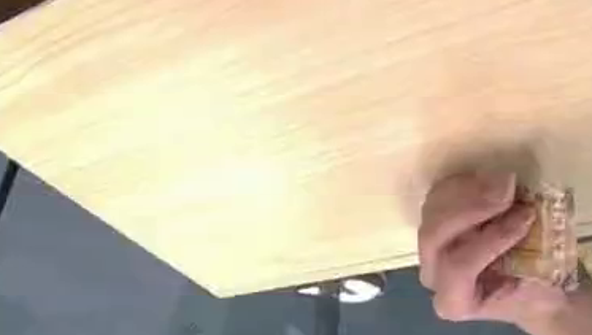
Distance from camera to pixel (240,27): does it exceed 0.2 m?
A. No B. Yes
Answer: B. Yes
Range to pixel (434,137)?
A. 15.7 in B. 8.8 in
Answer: A. 15.7 in
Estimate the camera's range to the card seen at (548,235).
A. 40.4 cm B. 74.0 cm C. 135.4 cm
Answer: A. 40.4 cm
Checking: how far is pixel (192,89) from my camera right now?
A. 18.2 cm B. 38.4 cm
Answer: B. 38.4 cm
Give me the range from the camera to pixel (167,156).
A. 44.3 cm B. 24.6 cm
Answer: A. 44.3 cm
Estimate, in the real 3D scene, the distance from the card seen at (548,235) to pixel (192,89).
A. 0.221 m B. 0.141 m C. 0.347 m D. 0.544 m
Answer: A. 0.221 m
